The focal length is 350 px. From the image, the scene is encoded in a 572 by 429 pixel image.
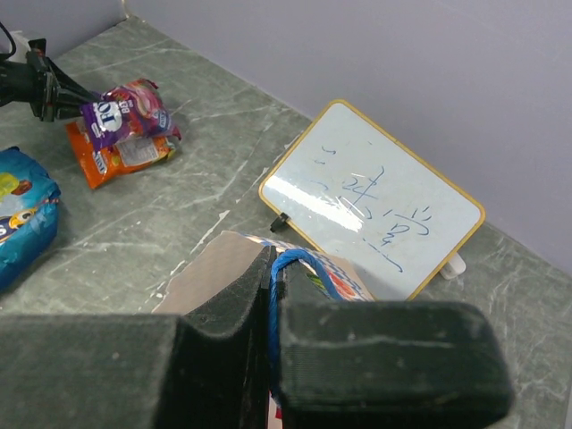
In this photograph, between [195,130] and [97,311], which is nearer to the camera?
[97,311]

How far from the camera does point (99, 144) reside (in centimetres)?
54.2

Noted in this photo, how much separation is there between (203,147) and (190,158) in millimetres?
35

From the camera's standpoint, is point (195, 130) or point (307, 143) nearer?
point (307, 143)

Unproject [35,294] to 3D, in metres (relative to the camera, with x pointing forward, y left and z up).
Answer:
(0.491, 0.364, -0.117)

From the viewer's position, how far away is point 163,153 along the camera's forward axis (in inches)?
24.02

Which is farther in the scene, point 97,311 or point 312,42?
point 312,42

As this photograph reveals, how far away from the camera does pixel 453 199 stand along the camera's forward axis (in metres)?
0.520

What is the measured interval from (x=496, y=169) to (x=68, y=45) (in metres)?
0.897

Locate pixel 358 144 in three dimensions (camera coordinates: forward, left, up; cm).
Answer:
(55.9, -10.5, 10.8)

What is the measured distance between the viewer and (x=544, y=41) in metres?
0.420

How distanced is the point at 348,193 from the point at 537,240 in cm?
37.3

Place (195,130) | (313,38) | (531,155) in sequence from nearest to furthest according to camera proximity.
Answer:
(531,155), (313,38), (195,130)

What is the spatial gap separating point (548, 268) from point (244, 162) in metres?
0.591

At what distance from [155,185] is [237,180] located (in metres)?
0.140

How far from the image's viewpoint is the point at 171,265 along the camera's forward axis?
0.539 metres

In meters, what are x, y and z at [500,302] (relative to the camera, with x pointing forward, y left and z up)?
(0.588, -0.351, -0.153)

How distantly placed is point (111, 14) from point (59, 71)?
0.349 m

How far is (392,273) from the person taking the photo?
1.738 feet

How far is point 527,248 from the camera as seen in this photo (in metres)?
0.651

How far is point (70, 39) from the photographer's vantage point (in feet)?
2.474

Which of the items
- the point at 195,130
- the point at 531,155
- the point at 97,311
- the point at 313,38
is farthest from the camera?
the point at 195,130

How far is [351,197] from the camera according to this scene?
0.555m
